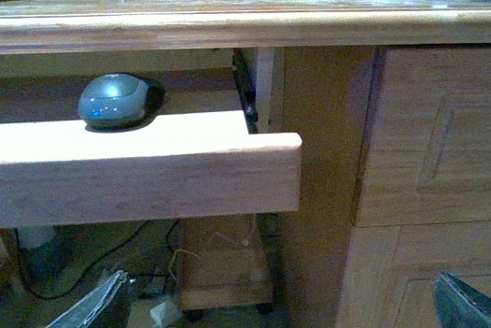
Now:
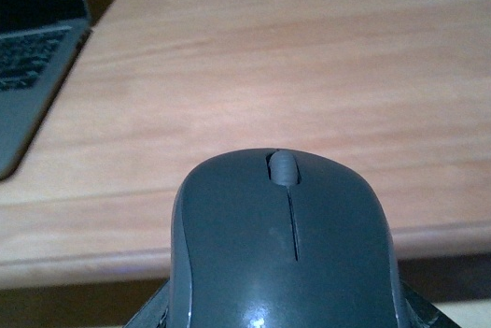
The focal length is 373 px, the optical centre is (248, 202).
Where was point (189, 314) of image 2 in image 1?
moved
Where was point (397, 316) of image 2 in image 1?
on the gripper
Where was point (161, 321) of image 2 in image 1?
on the gripper
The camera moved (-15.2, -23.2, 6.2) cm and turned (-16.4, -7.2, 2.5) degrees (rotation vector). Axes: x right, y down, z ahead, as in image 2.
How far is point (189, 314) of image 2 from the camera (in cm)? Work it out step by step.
Same point in image 1: it moved, so can't triangulate
Depth ≈ 7.4 cm
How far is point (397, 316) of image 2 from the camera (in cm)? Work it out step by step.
Same point in image 1: it moves with the camera, so can't triangulate
Depth ≈ 7.7 cm
